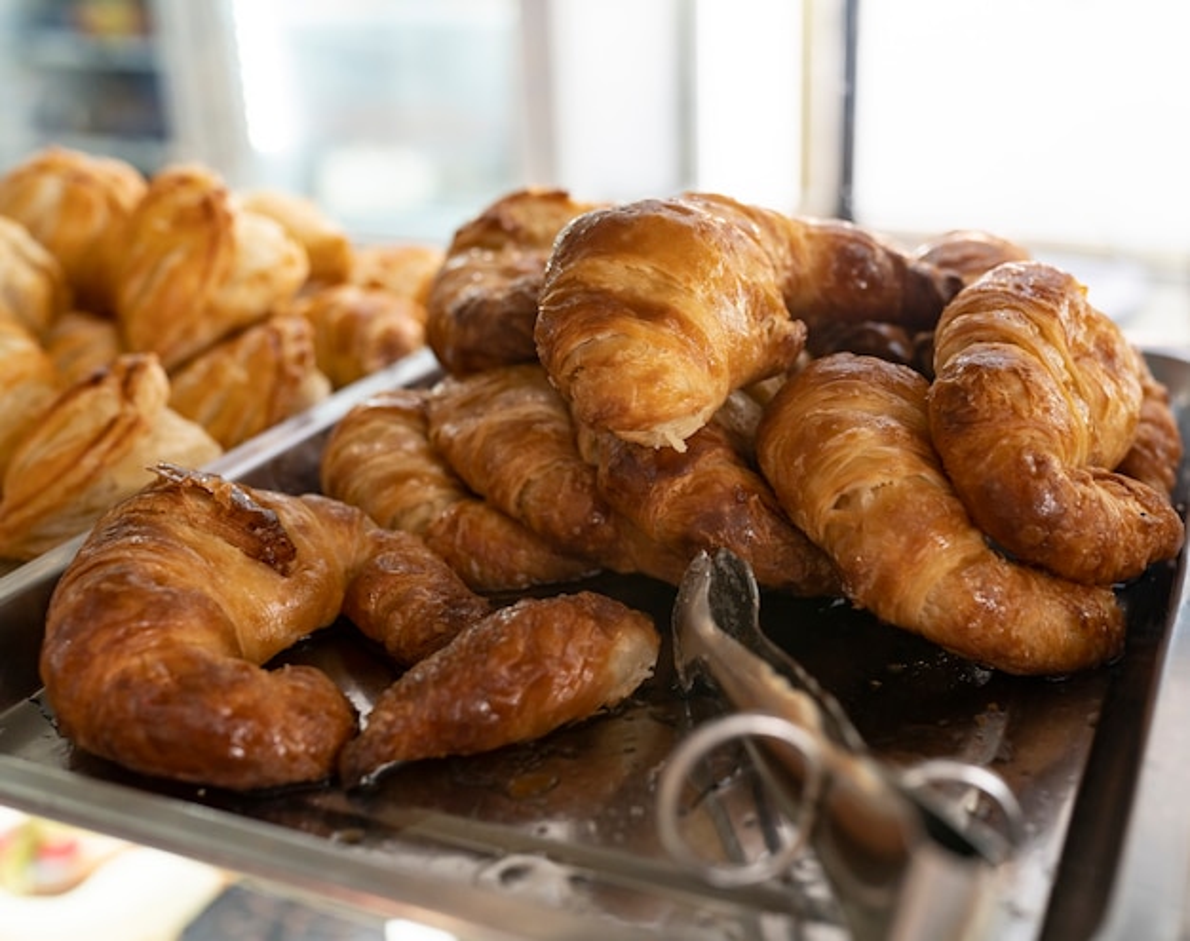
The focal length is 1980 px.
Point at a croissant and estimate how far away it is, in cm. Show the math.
Position in the image: (706, 305)
Edge pixels: (538, 343), (934, 270)
Span in the image = √((934 − 538)² + (343 − 270)²) = 403 px
Real span ≈ 12.8 cm
Depth = focal length × real span / span in the image = 1980 × 12.8 / 403 = 62.9 cm
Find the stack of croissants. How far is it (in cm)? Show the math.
Position in the image: (628, 474)
Edge pixels: (57, 588), (1160, 388)
Span in the image = √((1160 − 57)² + (588 − 388)²) = 1121 px
Real span ≈ 36.0 cm
Depth = focal length × real span / span in the image = 1980 × 36.0 / 1121 = 63.6 cm
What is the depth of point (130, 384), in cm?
76.6
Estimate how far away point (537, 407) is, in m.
0.709
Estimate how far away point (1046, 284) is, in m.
0.665
